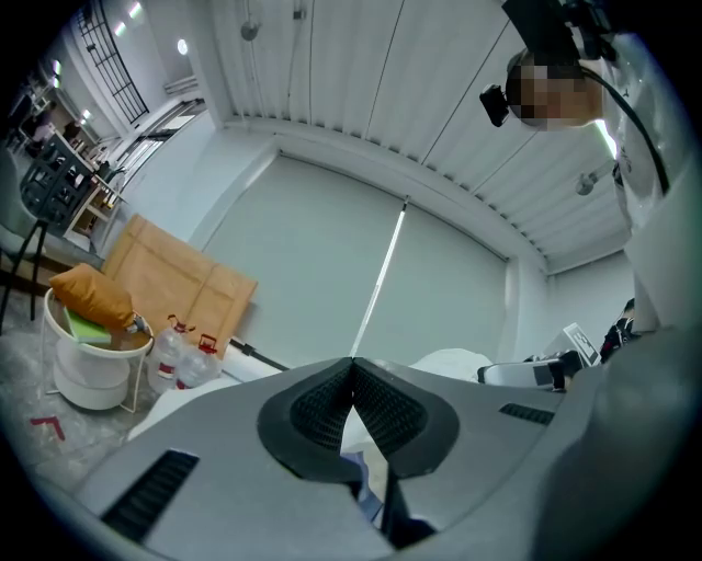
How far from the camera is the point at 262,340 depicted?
51.93 inches

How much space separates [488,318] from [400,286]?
4.389ft

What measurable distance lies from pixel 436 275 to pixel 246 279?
1893 millimetres

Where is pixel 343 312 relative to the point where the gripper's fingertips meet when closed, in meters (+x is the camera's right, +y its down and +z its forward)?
(-0.073, 0.272, 1.393)

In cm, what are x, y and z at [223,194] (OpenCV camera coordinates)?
(-138.0, -90.2, 142.0)

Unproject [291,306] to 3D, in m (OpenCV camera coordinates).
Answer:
(-0.542, 0.260, 1.442)

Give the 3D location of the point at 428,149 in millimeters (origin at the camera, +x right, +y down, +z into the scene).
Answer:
(912, -1516, 1563)

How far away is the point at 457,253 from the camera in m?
1.911

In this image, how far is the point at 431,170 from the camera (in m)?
1.809

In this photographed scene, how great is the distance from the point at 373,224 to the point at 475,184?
1.487 m

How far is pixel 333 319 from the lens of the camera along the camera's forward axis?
1473 mm

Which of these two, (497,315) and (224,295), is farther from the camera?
(497,315)

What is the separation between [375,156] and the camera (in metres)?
1.719

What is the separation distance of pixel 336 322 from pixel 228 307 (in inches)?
35.74

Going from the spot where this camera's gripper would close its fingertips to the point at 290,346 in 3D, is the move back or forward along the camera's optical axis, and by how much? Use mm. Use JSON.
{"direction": "forward", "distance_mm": 1236}

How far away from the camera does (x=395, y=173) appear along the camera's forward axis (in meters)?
1.812

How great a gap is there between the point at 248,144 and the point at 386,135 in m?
1.805

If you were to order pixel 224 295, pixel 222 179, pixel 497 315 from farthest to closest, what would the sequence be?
1. pixel 497 315
2. pixel 222 179
3. pixel 224 295

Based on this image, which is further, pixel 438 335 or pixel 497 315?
pixel 497 315

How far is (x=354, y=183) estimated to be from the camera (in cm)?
194.8

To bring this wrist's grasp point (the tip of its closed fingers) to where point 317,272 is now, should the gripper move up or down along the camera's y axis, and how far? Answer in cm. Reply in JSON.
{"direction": "up", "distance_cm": 10.5}

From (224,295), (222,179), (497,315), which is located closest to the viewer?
(224,295)

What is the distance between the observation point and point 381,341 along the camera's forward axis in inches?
58.52

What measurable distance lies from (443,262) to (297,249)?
5.451 feet

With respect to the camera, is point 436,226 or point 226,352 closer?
point 226,352

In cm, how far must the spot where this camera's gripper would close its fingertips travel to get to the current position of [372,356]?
150.2

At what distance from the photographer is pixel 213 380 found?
1.999ft
